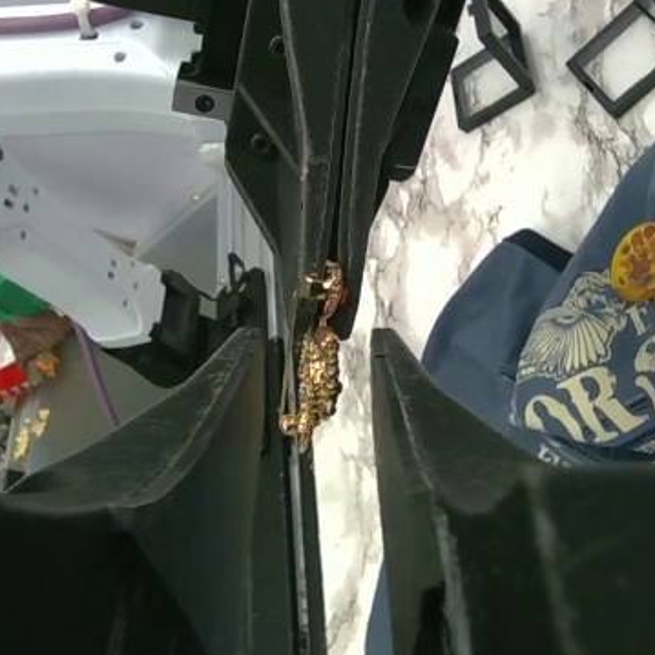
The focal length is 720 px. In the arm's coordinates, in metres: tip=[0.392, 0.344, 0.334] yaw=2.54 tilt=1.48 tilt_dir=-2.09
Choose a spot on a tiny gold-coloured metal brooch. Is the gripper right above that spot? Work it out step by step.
Tiny gold-coloured metal brooch: at (318, 365)
Spot straight below the gripper: (332, 348)
Error right in the image ≈ -0.004 m
Error up in the image ≈ -0.003 m
Image right, in the arm's axes = (cos(yaw), sin(yaw)) = (cos(2.54), sin(2.54)) = (-0.824, 0.566)
Image up, in the arm's axes = (-sin(yaw), cos(yaw)) = (-0.566, -0.824)
Move = error right · image right + error up · image up = -0.004 · (-0.824, 0.566) + (-0.003) · (-0.566, -0.824) = (0.005, 0.000) m
Goal = tip + move = (0.392, 0.344) + (0.005, 0.000) = (0.397, 0.344) m
Distance to move = √(0.005² + 0.000²) = 0.005 m
Lined up (within 0.02 m)? 0.005 < 0.02, so yes
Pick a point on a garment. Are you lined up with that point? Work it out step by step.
Garment: at (590, 378)
Spot straight below the gripper: (332, 348)
Error right in the image ≈ -0.047 m (as if seen from straight overhead; perspective puts the point's pixel right of the landing spot)
Error up in the image ≈ 0.081 m (as if seen from straight overhead; perspective puts the point's pixel below the landing spot)
Image right, in the arm's axes = (cos(yaw), sin(yaw)) = (cos(2.54), sin(2.54)) = (-0.824, 0.566)
Image up, in the arm's axes = (-sin(yaw), cos(yaw)) = (-0.566, -0.824)
Move = error right · image right + error up · image up = -0.047 · (-0.824, 0.566) + 0.081 · (-0.566, -0.824) = (-0.007, -0.093) m
Goal = tip + move = (0.392, 0.344) + (-0.007, -0.093) = (0.385, 0.251) m
Distance to move = √((-0.007)² + (-0.093)²) = 0.093 m
Lined up (within 0.02 m)? 0.093 ≥ 0.02, so no
